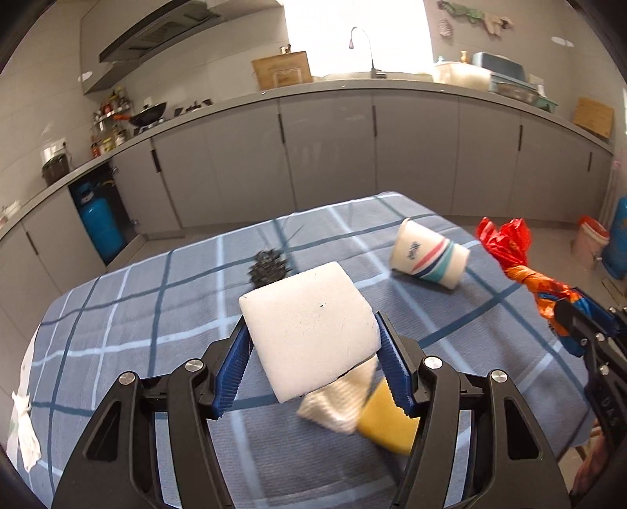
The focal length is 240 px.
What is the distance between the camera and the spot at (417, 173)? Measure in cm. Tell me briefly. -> The spot at (417, 173) sits 106.0 centimeters from the camera.
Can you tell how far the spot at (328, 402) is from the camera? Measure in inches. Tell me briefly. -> The z-distance from the camera to the spot at (328, 402) is 6.5 inches.
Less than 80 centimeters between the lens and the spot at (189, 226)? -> No
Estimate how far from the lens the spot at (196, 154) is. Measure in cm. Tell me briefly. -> In camera coordinates, the spot at (196, 154) has a depth of 114.2 centimeters.
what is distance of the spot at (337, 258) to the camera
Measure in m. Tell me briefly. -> The camera is separated from the spot at (337, 258) by 0.334 meters.
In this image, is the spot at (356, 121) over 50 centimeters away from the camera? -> Yes
